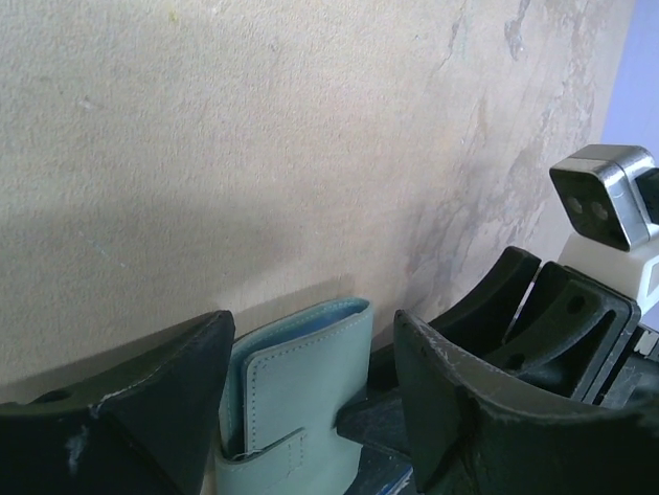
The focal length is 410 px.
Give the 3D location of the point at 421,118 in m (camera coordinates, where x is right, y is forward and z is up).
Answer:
(0.048, 0.215, 0.068)

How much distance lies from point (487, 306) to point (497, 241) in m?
0.155

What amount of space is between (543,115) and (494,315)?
0.757 ft

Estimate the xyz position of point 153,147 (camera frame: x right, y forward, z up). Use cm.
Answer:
(-5.1, 11.8, 2.9)

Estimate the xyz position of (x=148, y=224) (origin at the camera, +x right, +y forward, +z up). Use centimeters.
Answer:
(-5.5, 12.2, 0.7)

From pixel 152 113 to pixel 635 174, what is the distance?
0.182 meters

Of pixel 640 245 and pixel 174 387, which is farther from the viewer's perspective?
pixel 640 245

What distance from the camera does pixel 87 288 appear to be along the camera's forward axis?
11.4 centimetres

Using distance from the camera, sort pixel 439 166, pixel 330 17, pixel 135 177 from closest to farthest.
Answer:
pixel 135 177
pixel 330 17
pixel 439 166

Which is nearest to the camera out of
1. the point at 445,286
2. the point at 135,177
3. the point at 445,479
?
the point at 445,479

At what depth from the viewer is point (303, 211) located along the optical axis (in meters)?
0.169

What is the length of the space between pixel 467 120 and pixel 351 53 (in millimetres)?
116

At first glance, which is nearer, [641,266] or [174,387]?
[174,387]

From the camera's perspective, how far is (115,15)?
0.103m

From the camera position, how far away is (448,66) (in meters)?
0.221

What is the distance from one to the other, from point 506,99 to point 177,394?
0.949 ft

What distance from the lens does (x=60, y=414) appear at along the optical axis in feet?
0.180

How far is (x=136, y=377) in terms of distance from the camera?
0.084 m

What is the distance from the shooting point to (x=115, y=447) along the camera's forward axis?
2.66 inches

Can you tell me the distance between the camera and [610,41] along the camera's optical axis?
0.455 meters

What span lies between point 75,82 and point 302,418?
0.141 m

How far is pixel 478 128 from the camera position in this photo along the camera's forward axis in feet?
0.873
